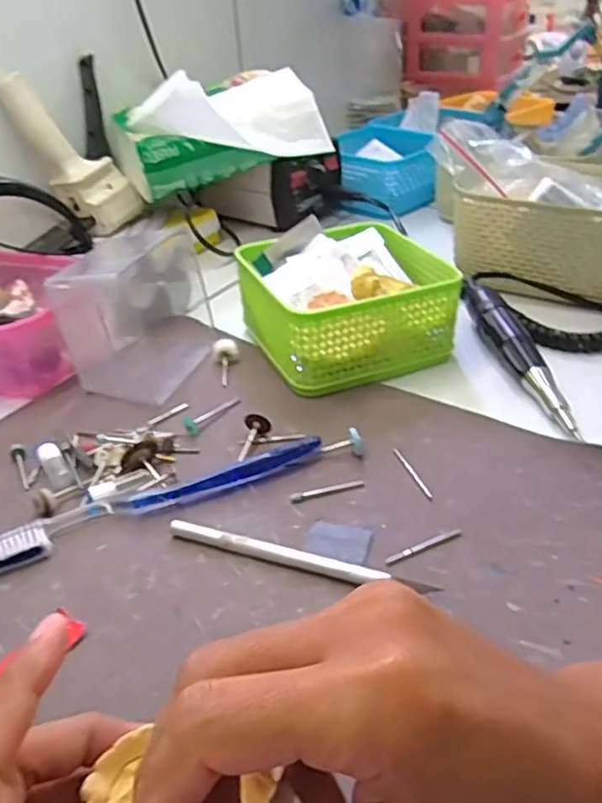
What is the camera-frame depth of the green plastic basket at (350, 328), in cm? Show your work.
Edge pixels: (241, 303), (459, 303)
Real span across the view ≈ 16.3 cm
Apparent span = 459 - 241 = 218 px
Focal length ≈ 640 px
Depth = focal length * real span / apparent span = 640 * 16.3 / 218 = 47.9 cm
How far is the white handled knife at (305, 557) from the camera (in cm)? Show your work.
Edge pixels: (170, 526), (433, 592)
Real span across the view ≈ 13.2 cm
Apparent span = sqrt((433 - 170)^2 + (592 - 526)^2) = 271 px
Depth = focal length * real span / apparent span = 640 * 13.2 / 271 = 31.2 cm
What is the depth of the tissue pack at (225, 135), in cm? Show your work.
Edge pixels: (120, 158), (317, 104)
Real span across the view ≈ 19.1 cm
Apparent span = sqrt((317 - 120)^2 + (158 - 104)^2) = 204 px
Depth = focal length * real span / apparent span = 640 * 19.1 / 204 = 59.9 cm
